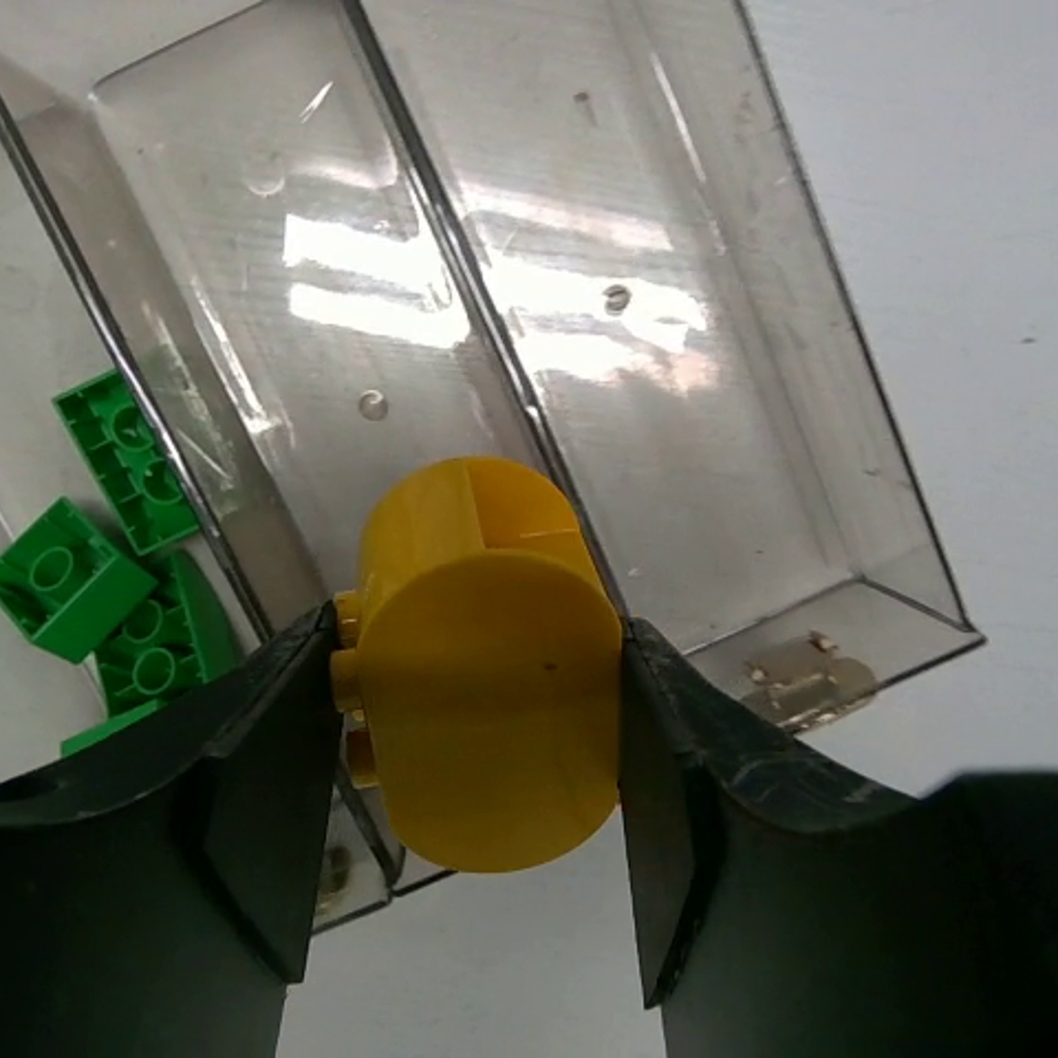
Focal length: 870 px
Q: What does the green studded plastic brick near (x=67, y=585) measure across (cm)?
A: 3.2 cm
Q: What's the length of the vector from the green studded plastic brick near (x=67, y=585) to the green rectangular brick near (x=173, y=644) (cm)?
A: 3.3 cm
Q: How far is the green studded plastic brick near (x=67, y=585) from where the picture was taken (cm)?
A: 23.0 cm
